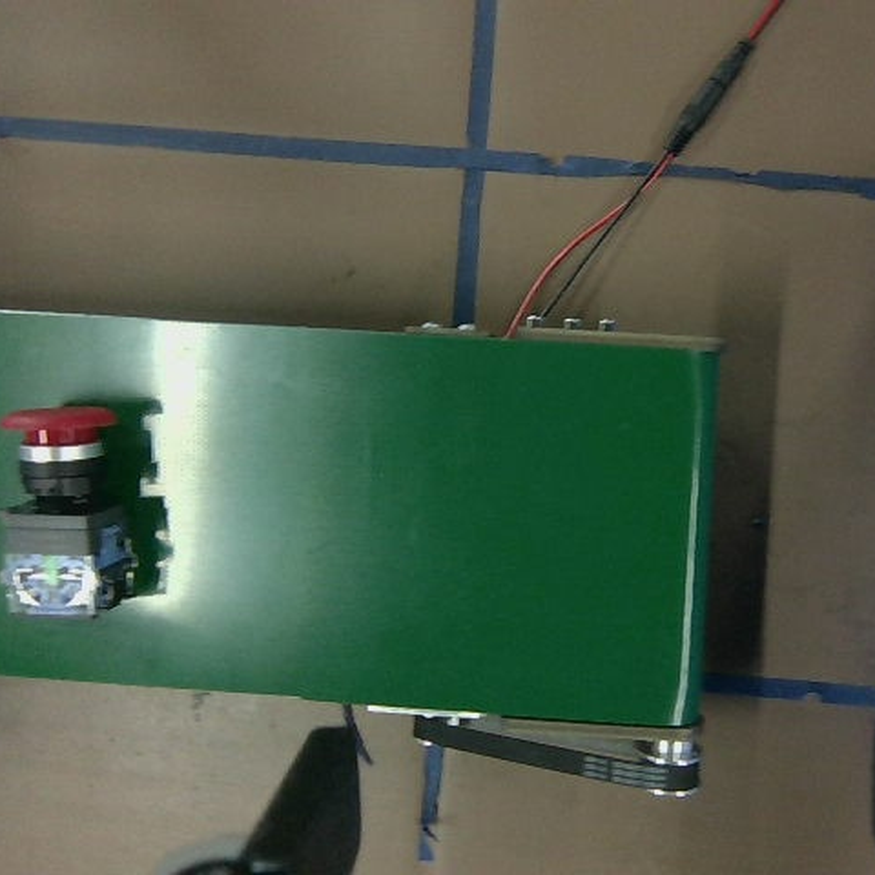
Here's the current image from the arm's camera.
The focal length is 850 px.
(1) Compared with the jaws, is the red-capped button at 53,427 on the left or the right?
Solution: Left.
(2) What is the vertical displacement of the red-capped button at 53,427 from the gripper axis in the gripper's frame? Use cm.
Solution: 4.3 centimetres up.
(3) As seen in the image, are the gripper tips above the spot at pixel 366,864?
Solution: Yes.
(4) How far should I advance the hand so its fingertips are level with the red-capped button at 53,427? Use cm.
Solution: 17.4 centimetres.
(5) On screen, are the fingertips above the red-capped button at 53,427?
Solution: No.
